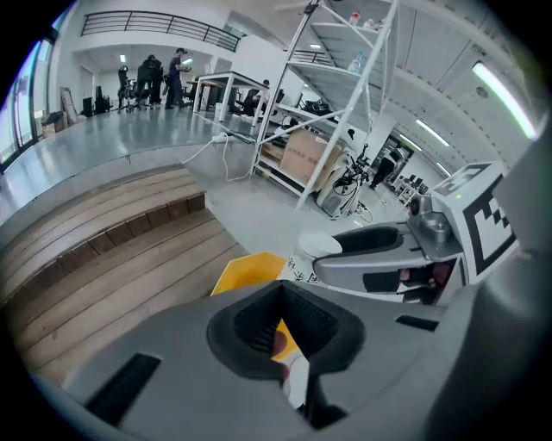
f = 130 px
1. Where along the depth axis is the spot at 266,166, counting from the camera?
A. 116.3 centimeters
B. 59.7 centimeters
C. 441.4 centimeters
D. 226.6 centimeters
A. 116.3 centimeters
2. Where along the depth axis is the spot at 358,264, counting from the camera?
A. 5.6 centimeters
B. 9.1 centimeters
B. 9.1 centimeters
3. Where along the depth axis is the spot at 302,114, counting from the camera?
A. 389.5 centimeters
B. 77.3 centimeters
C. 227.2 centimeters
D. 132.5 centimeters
B. 77.3 centimeters
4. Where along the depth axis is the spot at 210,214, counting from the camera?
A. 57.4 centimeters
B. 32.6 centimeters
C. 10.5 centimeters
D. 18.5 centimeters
A. 57.4 centimeters
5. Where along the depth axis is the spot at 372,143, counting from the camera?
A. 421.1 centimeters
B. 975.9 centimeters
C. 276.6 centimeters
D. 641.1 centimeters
A. 421.1 centimeters
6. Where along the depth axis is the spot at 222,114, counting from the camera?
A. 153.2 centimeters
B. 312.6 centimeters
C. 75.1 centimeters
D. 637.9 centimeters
A. 153.2 centimeters
